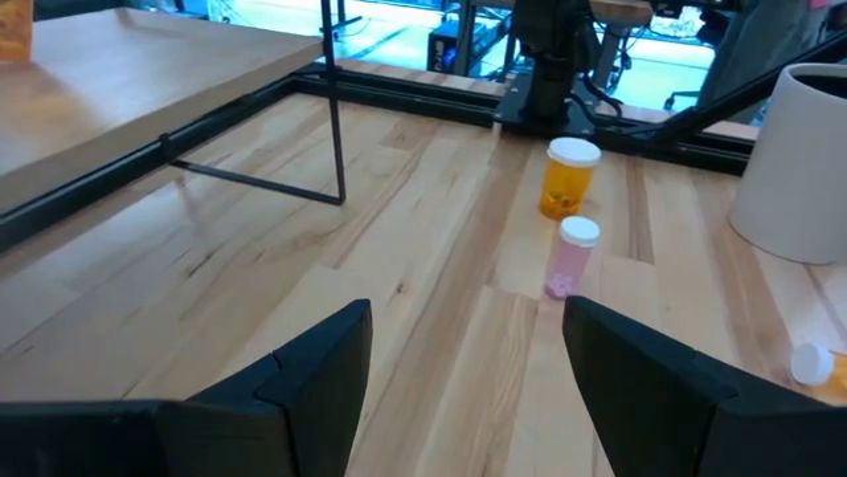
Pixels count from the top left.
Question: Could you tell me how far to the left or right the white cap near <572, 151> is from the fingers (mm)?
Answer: Around 117 mm right.

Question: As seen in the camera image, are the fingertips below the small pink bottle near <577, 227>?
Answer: Yes.

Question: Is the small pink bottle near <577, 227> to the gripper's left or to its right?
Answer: The answer is right.

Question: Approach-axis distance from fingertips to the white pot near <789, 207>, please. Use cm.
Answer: 25.4 cm more.

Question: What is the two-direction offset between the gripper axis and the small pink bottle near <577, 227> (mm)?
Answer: The gripper should go 92 mm right and 35 mm down.

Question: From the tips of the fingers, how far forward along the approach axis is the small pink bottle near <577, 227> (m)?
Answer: Roughly 0.184 m.

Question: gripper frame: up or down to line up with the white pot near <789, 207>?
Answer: In the tool frame, pointing straight at the white pot near <789, 207> requires the gripper to move down.

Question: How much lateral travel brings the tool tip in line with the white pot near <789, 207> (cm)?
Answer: Should be 29.6 cm right.

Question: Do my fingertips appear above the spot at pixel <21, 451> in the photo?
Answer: Yes.

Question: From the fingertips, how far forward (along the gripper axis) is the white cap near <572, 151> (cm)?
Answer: Looks like 29.0 cm.

